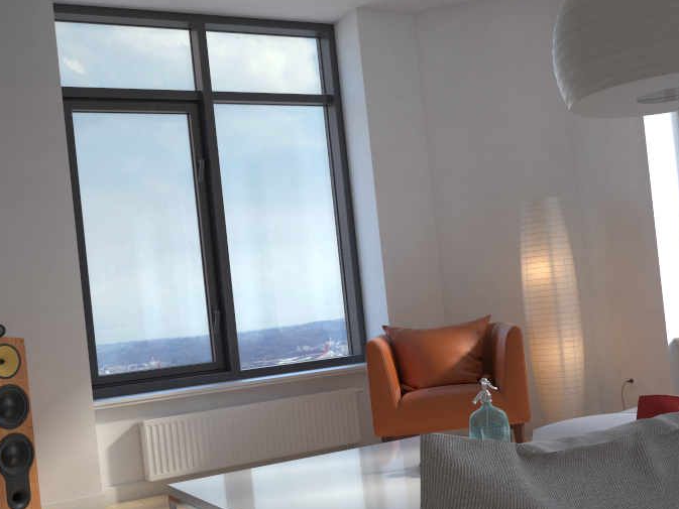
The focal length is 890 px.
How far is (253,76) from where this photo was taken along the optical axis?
6.25m

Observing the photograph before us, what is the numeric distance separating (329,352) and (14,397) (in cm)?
237

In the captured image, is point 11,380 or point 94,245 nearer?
point 11,380

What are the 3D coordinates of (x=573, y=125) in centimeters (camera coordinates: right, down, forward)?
(156, -86, 592)

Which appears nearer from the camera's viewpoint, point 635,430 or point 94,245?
point 635,430

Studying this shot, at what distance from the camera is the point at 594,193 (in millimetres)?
5774

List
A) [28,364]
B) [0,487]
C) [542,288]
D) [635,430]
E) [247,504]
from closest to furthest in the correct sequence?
[635,430], [247,504], [0,487], [28,364], [542,288]

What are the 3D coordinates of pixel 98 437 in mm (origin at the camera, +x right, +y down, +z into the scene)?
(-1391, 1064, 5226)

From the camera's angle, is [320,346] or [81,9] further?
[320,346]

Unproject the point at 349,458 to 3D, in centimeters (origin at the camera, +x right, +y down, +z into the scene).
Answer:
(4, 73, 318)

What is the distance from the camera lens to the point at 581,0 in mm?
2293

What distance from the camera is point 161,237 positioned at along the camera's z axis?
584 cm

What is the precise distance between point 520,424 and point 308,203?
2.31 meters

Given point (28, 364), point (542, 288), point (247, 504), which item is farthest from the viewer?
point (542, 288)

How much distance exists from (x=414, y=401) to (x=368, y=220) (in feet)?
5.40

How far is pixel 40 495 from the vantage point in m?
4.91

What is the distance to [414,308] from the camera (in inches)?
239

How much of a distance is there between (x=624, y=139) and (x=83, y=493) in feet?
12.6

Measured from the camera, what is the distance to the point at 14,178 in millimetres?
5037

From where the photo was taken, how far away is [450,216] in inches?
244

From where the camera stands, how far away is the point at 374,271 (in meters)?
6.11

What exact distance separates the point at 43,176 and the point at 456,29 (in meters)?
2.91

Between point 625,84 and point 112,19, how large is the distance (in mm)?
4276
